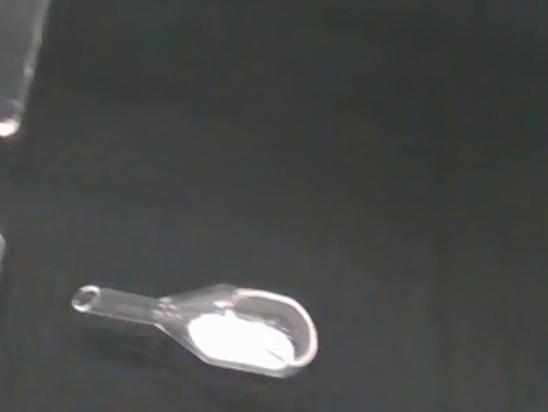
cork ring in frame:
No
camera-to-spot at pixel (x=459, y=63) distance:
0.625 m
